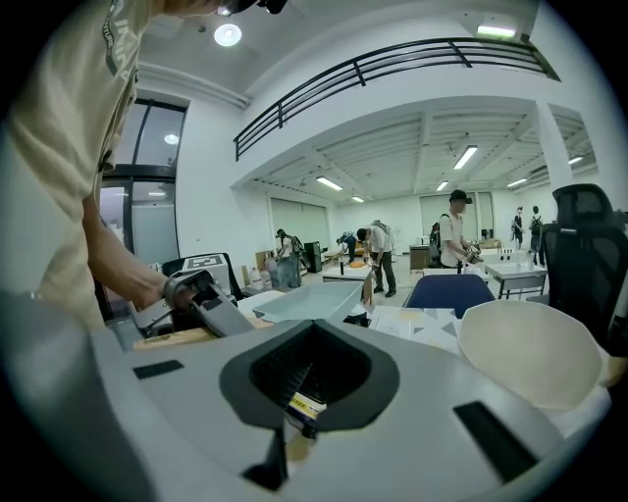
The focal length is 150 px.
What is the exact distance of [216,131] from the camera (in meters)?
2.552

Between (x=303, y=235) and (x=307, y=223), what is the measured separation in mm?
526

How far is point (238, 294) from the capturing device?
992 millimetres

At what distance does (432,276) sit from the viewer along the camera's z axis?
1.703 ft

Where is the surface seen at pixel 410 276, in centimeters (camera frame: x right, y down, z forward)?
(225.9, 67.5, 306.9)

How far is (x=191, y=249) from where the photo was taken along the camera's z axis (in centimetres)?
239.2

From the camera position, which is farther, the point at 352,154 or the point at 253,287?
the point at 253,287

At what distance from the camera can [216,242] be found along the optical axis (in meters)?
2.774

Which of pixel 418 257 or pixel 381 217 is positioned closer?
pixel 418 257

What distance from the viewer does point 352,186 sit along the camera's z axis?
4407 millimetres

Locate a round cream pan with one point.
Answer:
(530,358)

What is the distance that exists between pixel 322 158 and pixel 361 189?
2635 mm

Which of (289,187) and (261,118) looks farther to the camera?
(289,187)

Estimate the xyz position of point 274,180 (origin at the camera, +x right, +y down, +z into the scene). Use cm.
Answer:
(-105.4, -179.9, 369.0)

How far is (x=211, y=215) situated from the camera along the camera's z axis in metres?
2.689

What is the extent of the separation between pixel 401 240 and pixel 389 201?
1519 mm

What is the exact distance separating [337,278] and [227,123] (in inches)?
172.07

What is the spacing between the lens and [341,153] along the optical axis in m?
2.649
